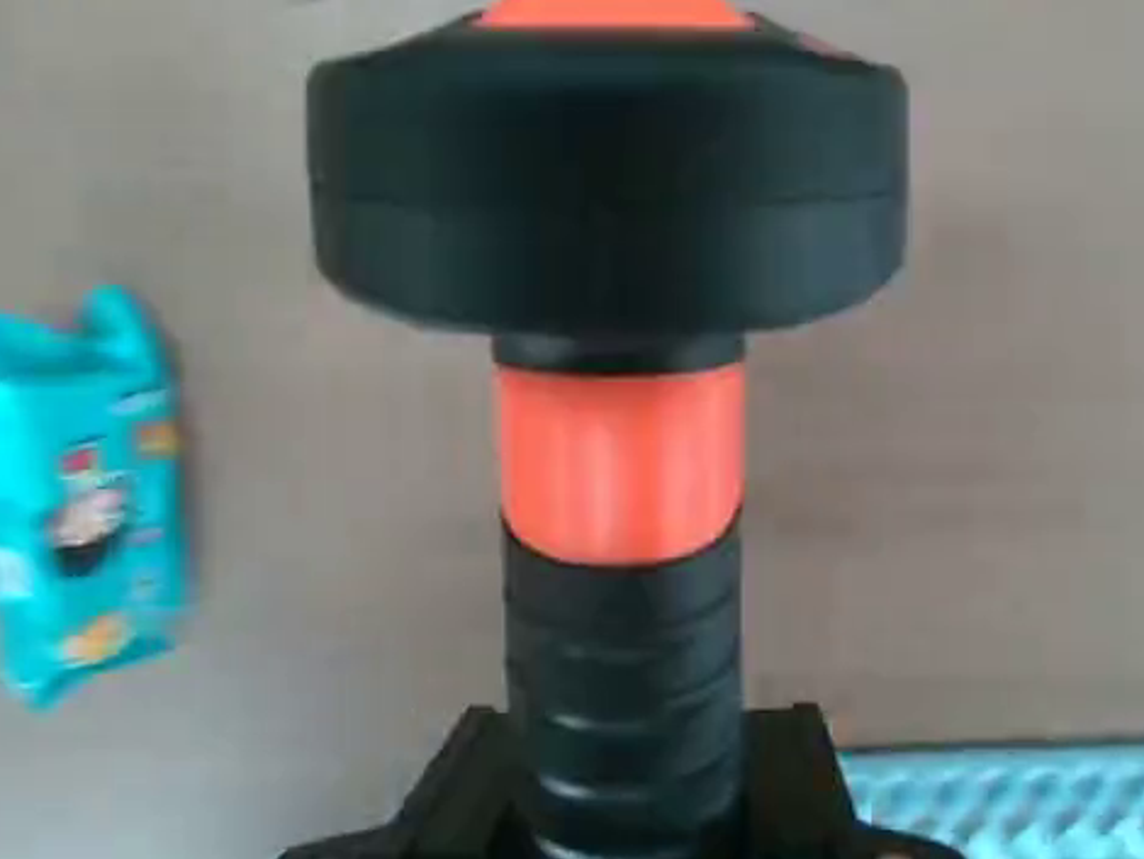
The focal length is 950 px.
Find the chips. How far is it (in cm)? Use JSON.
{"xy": [71, 490], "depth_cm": 28.2}
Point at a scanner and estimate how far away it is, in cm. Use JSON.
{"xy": [612, 176], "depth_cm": 7.1}
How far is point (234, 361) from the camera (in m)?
0.311
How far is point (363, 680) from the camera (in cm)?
35.9
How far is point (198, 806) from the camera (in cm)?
37.2
